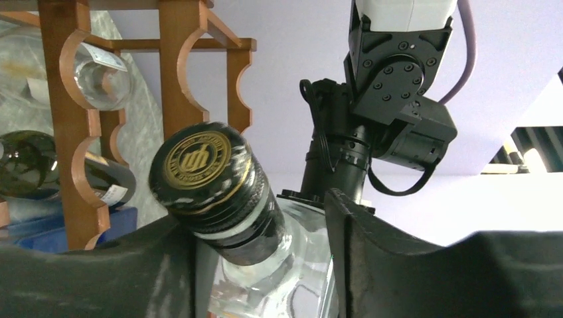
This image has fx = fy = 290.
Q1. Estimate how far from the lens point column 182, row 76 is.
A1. That's 254 millimetres.

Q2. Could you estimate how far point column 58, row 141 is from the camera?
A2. It's about 267 millimetres away.

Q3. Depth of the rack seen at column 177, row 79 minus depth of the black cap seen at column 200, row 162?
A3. The rack seen at column 177, row 79 is farther by 173 millimetres.

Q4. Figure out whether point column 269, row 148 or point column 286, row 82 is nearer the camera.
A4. That's point column 286, row 82.

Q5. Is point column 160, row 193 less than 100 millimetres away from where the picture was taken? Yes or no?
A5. Yes.

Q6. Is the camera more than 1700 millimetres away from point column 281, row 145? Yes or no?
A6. No.

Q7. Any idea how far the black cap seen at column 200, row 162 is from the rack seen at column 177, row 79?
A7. Somewhere around 200 millimetres.

